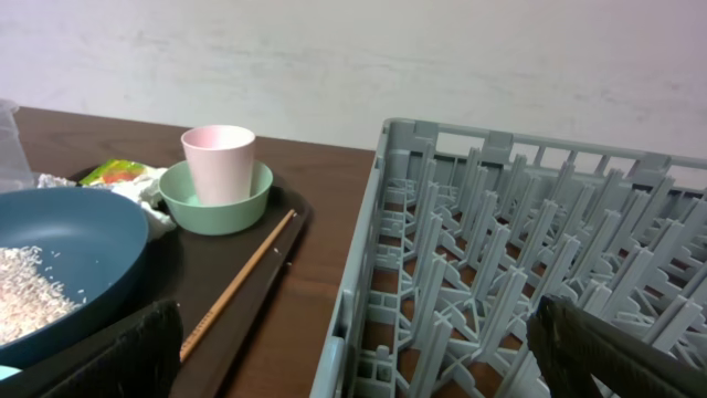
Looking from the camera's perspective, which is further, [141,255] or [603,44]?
[603,44]

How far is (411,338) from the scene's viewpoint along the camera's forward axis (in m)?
0.271

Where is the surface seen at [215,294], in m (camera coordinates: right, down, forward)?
(-0.115, 0.083, 0.305)

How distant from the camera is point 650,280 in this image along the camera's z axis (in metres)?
0.358

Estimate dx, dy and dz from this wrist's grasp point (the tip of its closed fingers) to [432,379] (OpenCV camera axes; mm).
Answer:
(52, 79, 128)

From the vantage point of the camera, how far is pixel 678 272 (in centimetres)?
38.0

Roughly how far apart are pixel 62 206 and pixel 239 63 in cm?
33.6

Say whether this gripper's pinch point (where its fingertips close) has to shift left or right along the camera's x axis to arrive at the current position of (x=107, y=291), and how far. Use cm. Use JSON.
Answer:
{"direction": "left", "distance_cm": 16.5}

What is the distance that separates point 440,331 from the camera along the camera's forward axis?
0.198 metres

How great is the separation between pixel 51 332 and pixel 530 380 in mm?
296

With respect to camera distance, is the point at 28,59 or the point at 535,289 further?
the point at 28,59

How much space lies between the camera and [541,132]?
562 millimetres

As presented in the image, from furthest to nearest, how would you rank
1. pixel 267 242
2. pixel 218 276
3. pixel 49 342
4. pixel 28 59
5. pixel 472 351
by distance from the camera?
pixel 28 59 → pixel 267 242 → pixel 218 276 → pixel 472 351 → pixel 49 342

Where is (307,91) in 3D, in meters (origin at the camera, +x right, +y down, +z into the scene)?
(-0.069, -0.172, 0.580)

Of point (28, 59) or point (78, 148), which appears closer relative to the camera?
point (78, 148)

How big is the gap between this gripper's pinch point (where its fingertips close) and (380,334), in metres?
0.199

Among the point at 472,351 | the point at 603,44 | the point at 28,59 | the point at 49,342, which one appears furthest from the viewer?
the point at 28,59

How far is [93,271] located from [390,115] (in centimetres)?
44.3

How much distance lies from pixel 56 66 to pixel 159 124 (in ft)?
0.639

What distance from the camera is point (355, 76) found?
558 millimetres

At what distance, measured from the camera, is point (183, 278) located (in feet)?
1.045

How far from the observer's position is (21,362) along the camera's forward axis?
8.13 inches

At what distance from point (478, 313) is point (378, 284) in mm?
88

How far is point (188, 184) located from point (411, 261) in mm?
259

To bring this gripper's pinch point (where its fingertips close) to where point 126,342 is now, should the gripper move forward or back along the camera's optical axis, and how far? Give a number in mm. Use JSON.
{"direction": "back", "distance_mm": 19}

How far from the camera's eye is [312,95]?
581 mm

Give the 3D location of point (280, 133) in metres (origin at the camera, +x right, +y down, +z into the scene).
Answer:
(-0.121, -0.111, 0.620)
